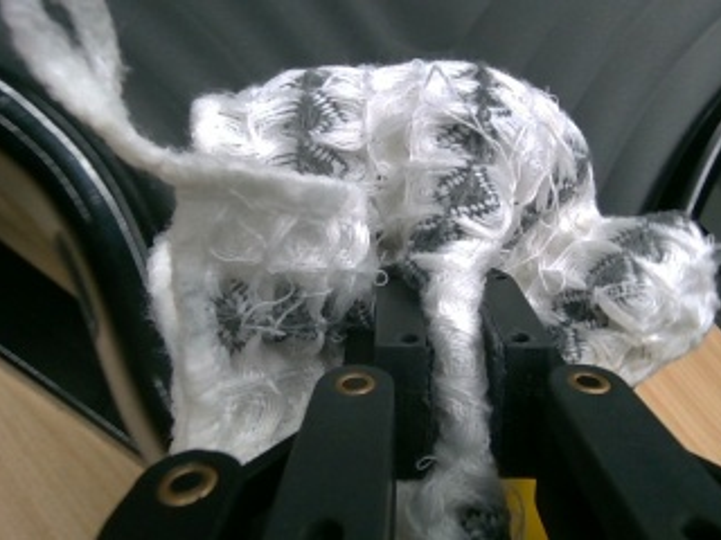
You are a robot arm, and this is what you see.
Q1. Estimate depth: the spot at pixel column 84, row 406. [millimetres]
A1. 180

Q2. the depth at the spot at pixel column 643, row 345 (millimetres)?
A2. 101

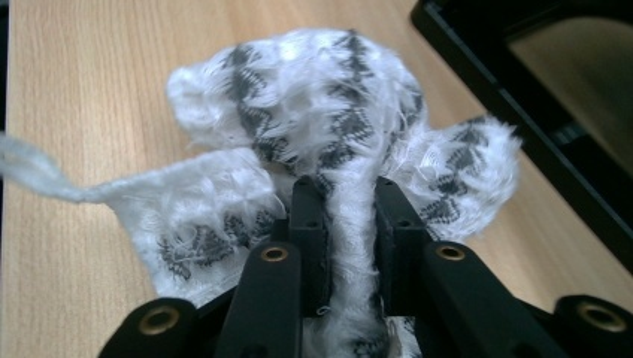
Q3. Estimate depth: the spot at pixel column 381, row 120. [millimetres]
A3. 91

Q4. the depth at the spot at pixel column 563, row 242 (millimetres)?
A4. 138

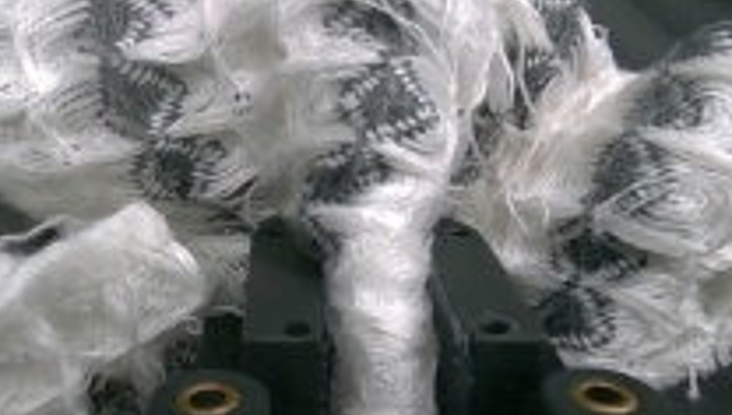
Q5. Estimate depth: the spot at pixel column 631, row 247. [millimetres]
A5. 107

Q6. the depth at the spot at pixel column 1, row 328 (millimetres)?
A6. 90

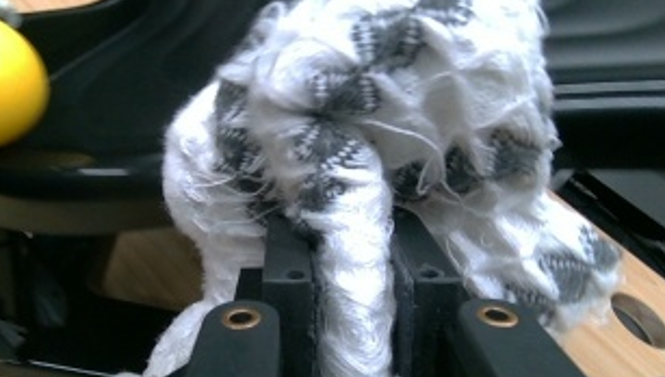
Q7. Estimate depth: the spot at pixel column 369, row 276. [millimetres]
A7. 81

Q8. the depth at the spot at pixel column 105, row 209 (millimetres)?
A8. 121

